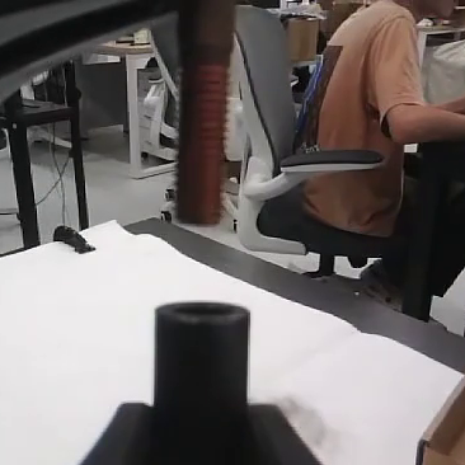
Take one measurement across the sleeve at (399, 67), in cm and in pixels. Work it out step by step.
True size ≈ 10.9 cm
Edge pixels: (369, 71), (418, 65)
Apparent size = sqrt((418 - 369)^2 + (71 - 65)^2) = 49 px
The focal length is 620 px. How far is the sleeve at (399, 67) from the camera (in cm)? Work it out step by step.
Depth = focal length * true size / apparent size = 620 * 10.9 / 49 = 137.9 cm
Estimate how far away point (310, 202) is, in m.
1.721
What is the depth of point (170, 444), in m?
0.115
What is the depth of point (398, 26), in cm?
142.0
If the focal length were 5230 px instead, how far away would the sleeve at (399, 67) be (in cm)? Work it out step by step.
Depth = focal length * true size / apparent size = 5230 * 10.9 / 49 = 1163.4 cm
